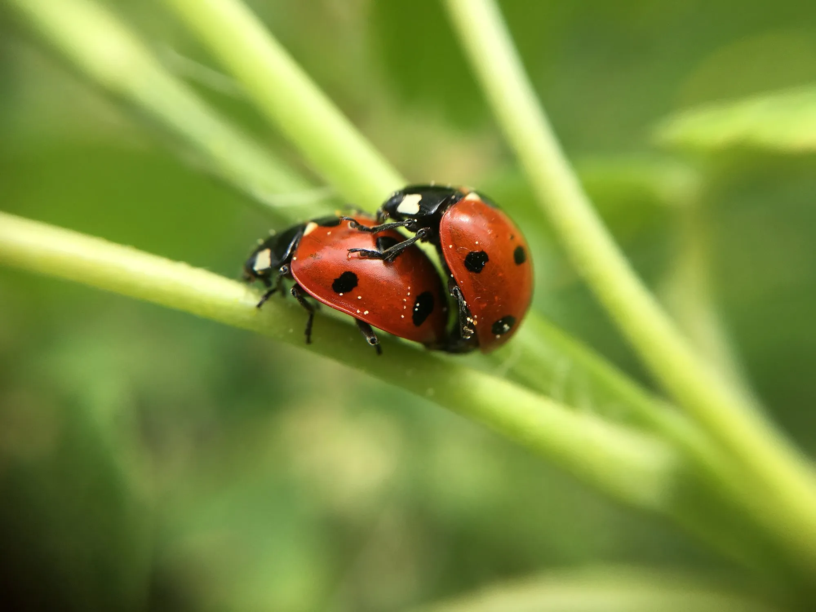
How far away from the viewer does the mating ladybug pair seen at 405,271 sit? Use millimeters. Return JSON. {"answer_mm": 35}
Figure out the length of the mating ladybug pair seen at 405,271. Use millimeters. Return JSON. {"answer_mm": 10}
